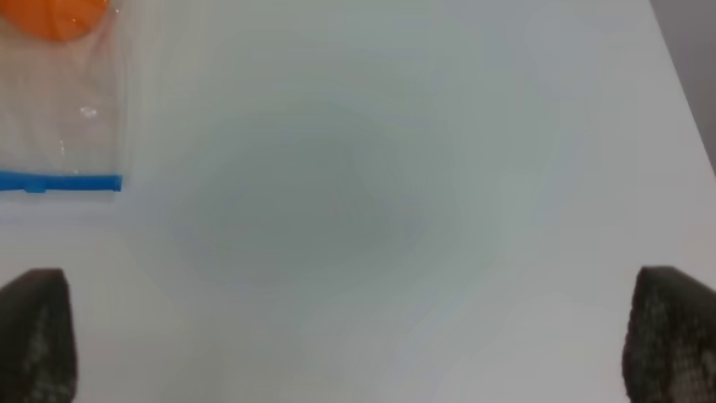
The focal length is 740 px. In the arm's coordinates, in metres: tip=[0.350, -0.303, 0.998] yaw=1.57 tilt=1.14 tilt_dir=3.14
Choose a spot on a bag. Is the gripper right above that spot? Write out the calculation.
Bag: at (34, 13)
Spot straight below the gripper: below the image
Error right in the image ≈ -0.178 m
Error up in the image ≈ 0.321 m
Image right, in the arm's axes = (cos(yaw), sin(yaw)) = (cos(1.57), sin(1.57)) = (0.001, 1.000)
Image up, in the arm's axes = (-sin(yaw), cos(yaw)) = (-1.000, 0.001)
Move = error right * image right + error up * image up = -0.178 * (0.001, 1.000) + 0.321 * (-1.000, 0.001) = (-0.321, -0.178) m
New position = tip + move = (0.350, -0.303) + (-0.321, -0.178) = (0.029, -0.481) m
Distance to move = sqrt((-0.321)^2 + (-0.178)^2) = 0.367 m
Lined up (within 0.02 m)? 0.367 >= 0.02, so no
